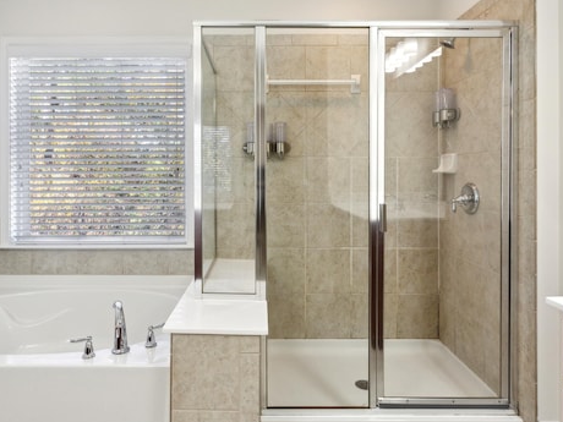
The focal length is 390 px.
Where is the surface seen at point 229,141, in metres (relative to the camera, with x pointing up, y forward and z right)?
(0.33, 1.80, -0.24)

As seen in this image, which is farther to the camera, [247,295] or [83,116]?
[83,116]

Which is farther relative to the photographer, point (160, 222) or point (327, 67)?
point (160, 222)

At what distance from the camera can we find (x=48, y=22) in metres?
2.37

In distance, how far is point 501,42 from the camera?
183 centimetres

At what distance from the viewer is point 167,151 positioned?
2.48 metres

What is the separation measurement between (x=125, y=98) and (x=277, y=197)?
1.29 meters

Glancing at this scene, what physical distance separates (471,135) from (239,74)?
1163 millimetres

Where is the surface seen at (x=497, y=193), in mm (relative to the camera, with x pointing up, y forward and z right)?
(85, 1907, 1018)

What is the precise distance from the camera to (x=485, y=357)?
6.64 ft

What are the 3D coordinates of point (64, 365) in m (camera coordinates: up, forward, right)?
(-0.59, 1.51, -0.84)

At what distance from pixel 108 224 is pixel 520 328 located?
91.6 inches

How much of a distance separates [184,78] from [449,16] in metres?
1.67

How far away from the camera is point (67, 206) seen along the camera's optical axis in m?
2.46

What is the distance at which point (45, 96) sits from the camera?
2406 millimetres

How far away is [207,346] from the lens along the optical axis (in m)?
1.51

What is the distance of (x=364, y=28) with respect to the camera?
1786 mm

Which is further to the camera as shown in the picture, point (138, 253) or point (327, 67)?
point (138, 253)

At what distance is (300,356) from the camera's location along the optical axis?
2.16 meters

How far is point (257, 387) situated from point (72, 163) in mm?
1827

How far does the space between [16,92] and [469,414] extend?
3110mm
